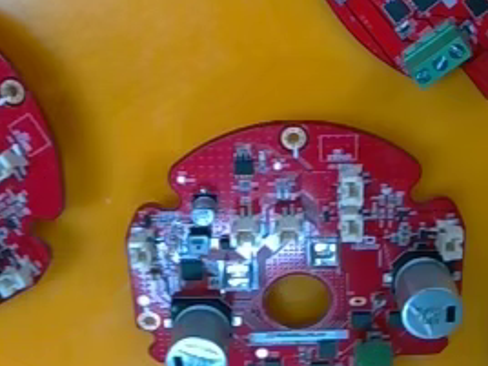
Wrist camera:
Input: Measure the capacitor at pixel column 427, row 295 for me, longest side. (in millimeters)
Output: Roughly 22 millimeters at its longest.
